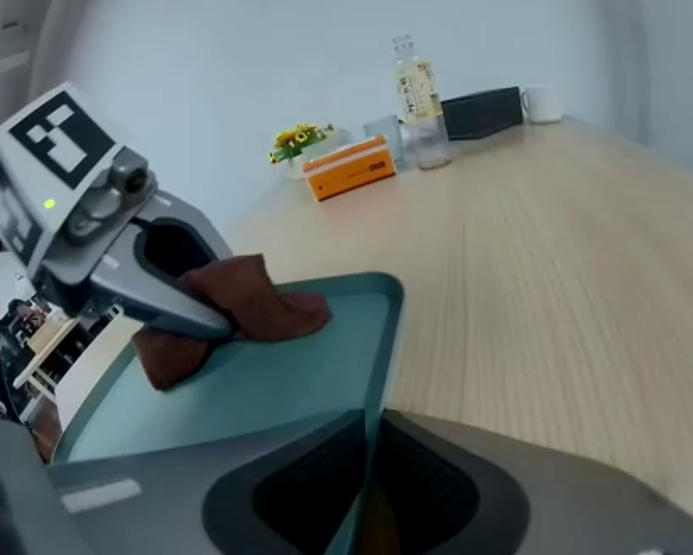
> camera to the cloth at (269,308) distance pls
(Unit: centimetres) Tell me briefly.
That's 17 centimetres.
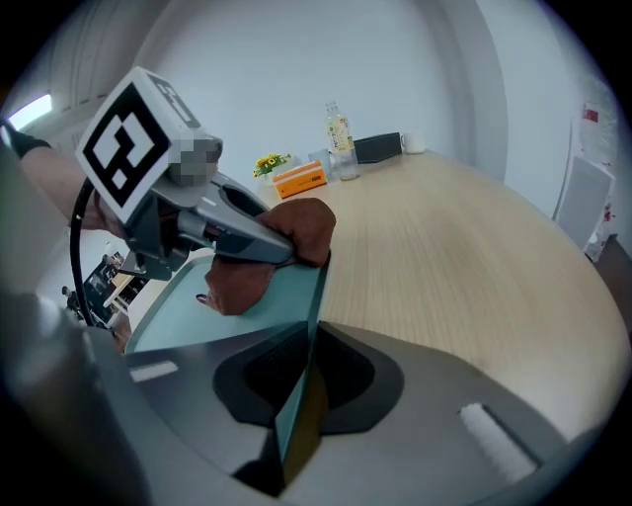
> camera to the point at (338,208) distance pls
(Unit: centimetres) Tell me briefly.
That's 28 centimetres.
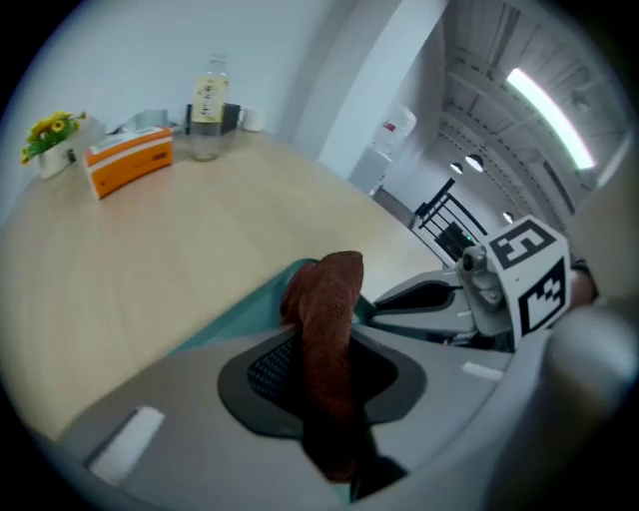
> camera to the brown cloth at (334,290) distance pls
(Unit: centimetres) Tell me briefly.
That's 10 centimetres.
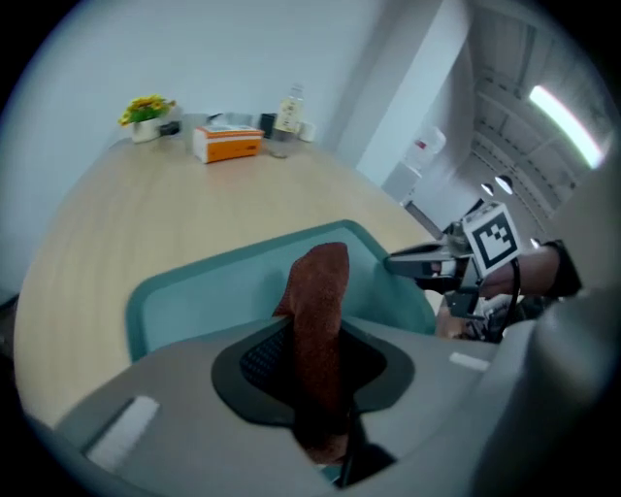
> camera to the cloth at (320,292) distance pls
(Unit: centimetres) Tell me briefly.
That's 9 centimetres.
